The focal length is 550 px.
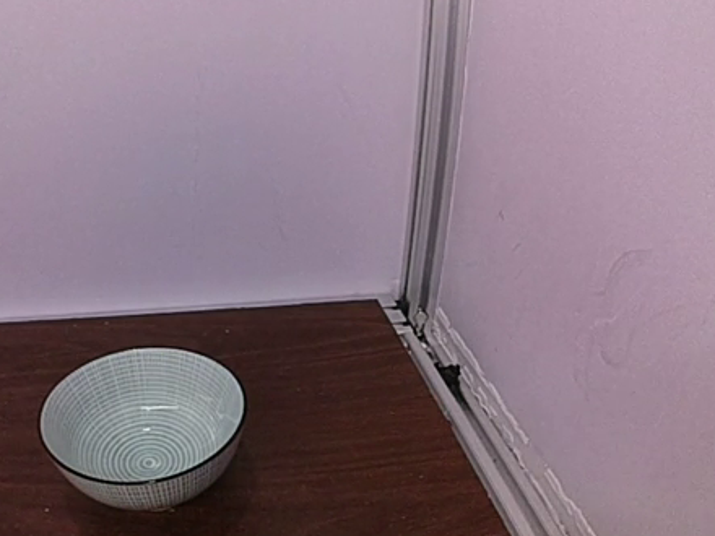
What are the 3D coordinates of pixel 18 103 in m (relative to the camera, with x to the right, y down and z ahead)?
(-0.264, -0.135, 0.366)

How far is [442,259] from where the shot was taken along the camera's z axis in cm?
47.6

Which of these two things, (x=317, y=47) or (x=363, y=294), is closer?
(x=317, y=47)

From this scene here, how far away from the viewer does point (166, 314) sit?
18.24 inches

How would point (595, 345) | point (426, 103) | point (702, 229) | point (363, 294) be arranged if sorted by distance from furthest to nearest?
point (363, 294) → point (426, 103) → point (595, 345) → point (702, 229)

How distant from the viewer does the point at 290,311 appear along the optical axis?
485 mm

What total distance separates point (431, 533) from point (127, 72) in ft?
1.257

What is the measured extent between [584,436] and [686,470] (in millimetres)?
82

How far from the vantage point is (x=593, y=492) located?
0.971 ft

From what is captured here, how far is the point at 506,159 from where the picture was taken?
37.7 centimetres

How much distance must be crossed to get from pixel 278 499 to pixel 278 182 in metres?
0.256

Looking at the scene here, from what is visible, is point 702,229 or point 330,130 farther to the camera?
point 330,130

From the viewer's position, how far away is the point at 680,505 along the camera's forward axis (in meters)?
0.233

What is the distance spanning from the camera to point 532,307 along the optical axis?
36.0 centimetres

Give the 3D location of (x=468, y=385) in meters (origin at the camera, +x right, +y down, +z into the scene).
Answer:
(0.090, 0.093, 0.428)

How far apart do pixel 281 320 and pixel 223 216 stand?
0.102m

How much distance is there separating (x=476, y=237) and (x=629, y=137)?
0.173m

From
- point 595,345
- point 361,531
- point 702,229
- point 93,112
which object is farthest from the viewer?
point 93,112

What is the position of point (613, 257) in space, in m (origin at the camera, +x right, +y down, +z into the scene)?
(0.143, -0.007, 0.286)

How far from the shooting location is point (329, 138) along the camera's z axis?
44.2cm

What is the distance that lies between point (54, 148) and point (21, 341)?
0.165 m

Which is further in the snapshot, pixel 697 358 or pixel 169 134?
pixel 169 134

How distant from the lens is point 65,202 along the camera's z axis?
0.409 metres
